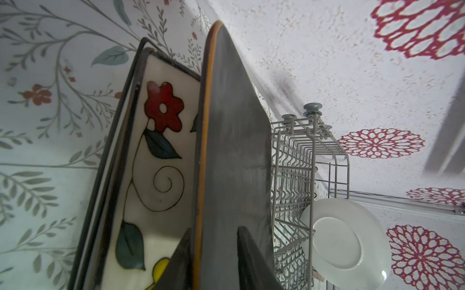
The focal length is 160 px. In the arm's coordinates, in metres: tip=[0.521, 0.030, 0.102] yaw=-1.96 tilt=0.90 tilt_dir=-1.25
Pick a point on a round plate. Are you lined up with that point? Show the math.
Round plate: at (351, 259)
Going straight down, the gripper lands at: (168, 213)
Offset right in the picture ≈ 0.397 m
Offset up in the picture ≈ -0.167 m
Picture right, in the arm's axes = (cos(yaw), sin(yaw)) = (cos(-1.96), sin(-1.96)) = (-0.379, -0.925)
Picture up, in the arm's axes = (-sin(yaw), cos(yaw)) = (0.925, -0.379)
Move = offset right × picture right + offset up × picture up = 0.397 × (-0.379, -0.925) + (-0.167) × (0.925, -0.379) = (-0.305, -0.304) m
Goal = tip + move = (0.521, 0.030) + (-0.305, -0.304) = (0.216, -0.274) m
Length of the move = √((-0.305)² + (-0.304)²) = 0.431 m
Lined up (within 0.02 m)? 0.431 ≥ 0.02, so no
